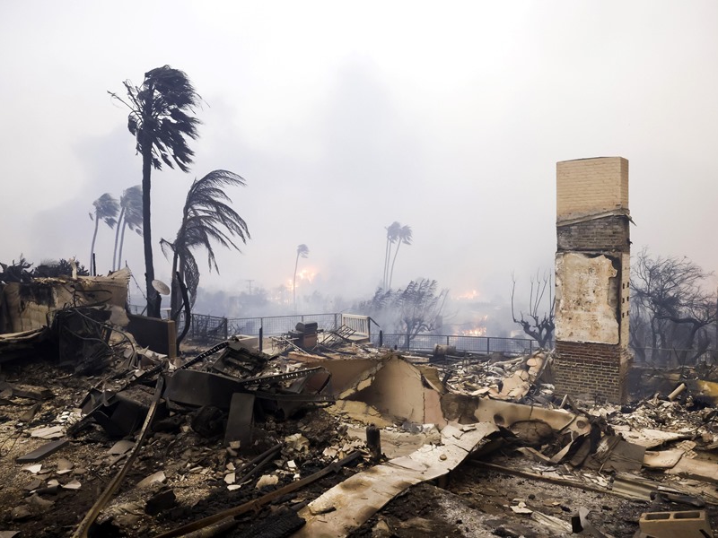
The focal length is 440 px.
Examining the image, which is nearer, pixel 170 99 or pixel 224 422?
pixel 224 422

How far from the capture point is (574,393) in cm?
1014

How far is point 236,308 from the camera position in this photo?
195 ft

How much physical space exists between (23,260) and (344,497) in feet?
54.0

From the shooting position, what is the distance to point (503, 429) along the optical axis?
6.86m

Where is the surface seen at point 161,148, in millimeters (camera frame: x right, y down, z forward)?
(-8408, -5133, 19212)

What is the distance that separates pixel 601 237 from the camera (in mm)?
9625

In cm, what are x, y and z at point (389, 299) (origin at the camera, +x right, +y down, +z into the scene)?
(257, 256, 3750)

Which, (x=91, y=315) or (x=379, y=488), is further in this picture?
(x=91, y=315)

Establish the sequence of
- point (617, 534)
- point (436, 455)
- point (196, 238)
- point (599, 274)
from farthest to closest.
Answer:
1. point (196, 238)
2. point (599, 274)
3. point (436, 455)
4. point (617, 534)

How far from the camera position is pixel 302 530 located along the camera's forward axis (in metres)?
3.94

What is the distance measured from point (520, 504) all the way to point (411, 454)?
4.61ft

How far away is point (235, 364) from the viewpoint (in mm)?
6693

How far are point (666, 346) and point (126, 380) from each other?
72.3ft

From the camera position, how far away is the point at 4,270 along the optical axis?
1479 cm

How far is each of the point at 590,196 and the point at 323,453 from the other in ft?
26.0

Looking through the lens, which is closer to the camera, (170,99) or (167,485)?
(167,485)

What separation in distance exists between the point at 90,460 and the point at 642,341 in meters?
23.7

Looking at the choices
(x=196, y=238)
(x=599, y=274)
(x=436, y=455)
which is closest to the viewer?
(x=436, y=455)

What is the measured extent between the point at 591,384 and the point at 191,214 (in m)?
16.0

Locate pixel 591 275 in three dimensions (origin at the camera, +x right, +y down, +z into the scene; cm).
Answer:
(521, 15, 977)

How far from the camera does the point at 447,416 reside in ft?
25.1

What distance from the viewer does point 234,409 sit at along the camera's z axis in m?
6.06
